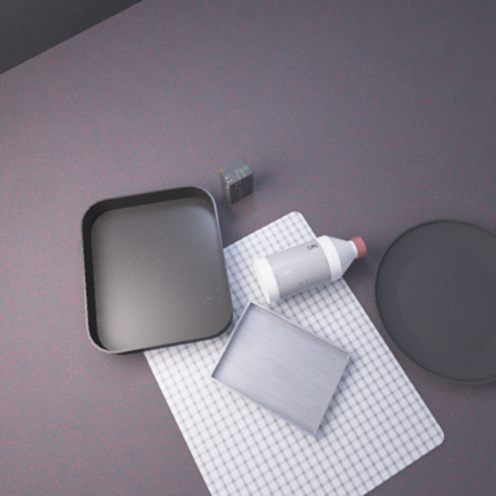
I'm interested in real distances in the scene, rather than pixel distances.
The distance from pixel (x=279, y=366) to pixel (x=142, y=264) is 25.3 cm.
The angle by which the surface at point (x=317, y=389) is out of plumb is 90 deg.
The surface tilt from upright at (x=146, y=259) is 90 deg.
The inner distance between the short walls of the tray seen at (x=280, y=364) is 15.4 cm.
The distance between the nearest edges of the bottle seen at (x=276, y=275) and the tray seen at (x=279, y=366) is 0.7 cm.
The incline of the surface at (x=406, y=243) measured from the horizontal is 21 deg.
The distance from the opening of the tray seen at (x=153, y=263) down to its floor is 3.8 cm.
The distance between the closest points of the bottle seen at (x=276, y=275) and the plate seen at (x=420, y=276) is 2.4 cm.
